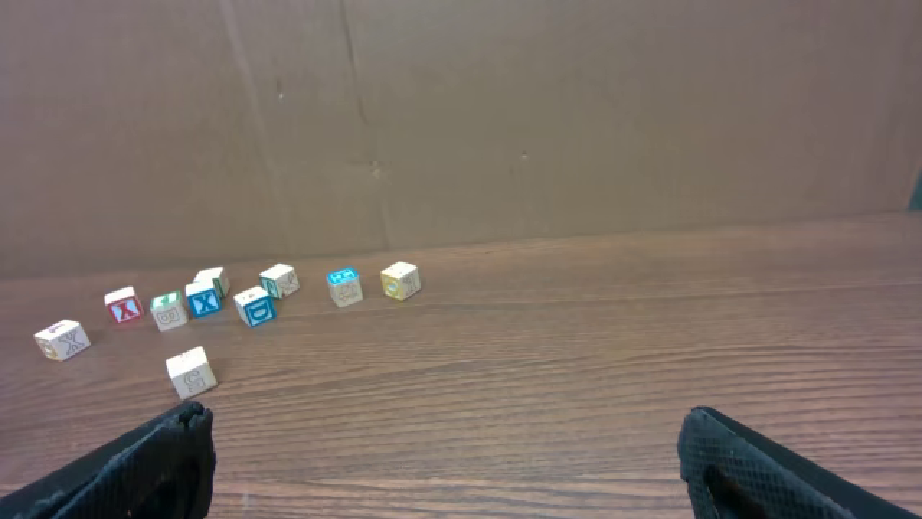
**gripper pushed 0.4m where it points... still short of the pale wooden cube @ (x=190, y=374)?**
no

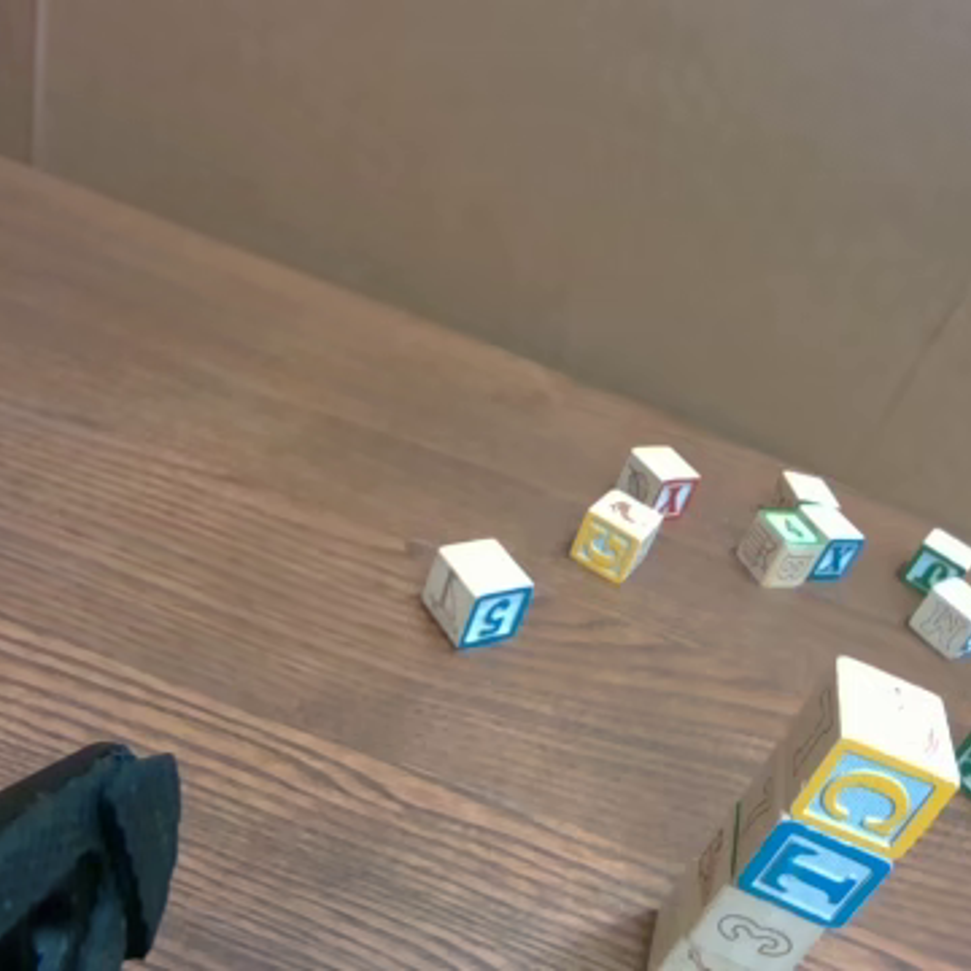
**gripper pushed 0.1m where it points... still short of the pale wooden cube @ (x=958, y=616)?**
yes

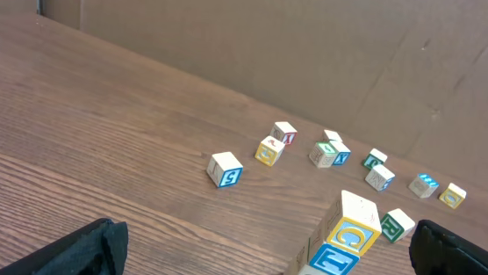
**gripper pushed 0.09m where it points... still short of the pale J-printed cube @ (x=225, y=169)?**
yes

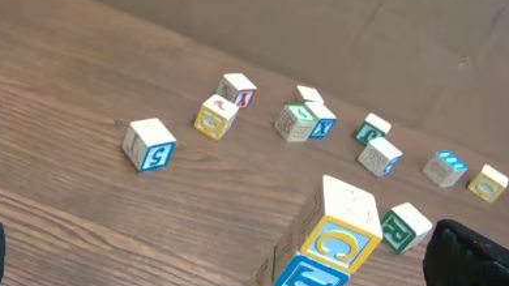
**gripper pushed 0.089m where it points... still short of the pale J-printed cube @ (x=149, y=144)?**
yes

